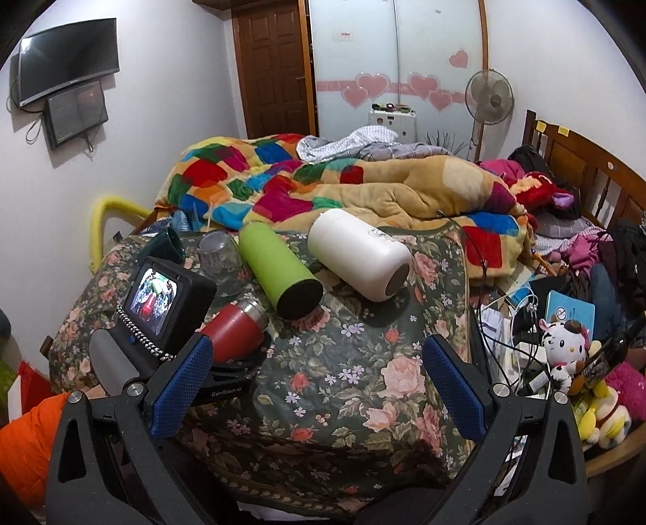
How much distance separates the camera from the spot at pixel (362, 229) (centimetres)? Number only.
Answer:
31.3
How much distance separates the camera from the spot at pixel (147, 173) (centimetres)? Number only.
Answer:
138.4
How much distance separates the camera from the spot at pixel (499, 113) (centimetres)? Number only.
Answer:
110.8
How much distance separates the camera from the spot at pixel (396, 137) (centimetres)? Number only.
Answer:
101.0
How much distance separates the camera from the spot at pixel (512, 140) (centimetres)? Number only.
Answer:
120.3
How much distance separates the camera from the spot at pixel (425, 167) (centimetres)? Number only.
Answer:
62.3
